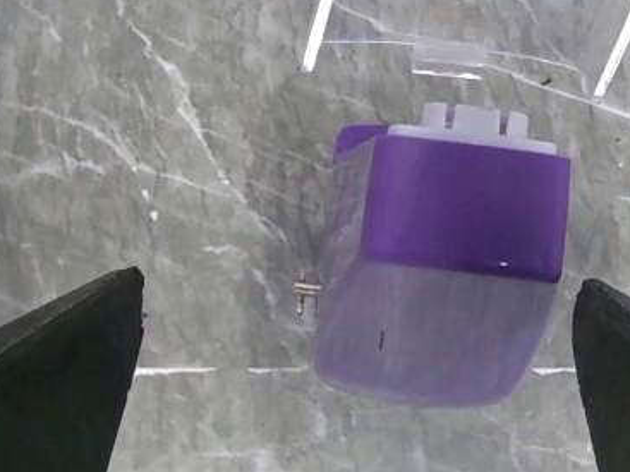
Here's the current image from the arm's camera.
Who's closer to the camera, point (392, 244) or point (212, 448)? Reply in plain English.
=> Point (392, 244), by the look of it.
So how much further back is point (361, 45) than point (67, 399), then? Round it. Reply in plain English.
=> Something like 23cm.
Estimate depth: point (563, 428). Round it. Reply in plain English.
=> I'd say 32cm.
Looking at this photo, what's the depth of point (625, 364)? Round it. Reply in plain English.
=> Close to 11cm.
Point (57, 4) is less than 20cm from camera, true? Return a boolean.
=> false
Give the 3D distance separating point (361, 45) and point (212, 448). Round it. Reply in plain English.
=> Best guess: 19cm.
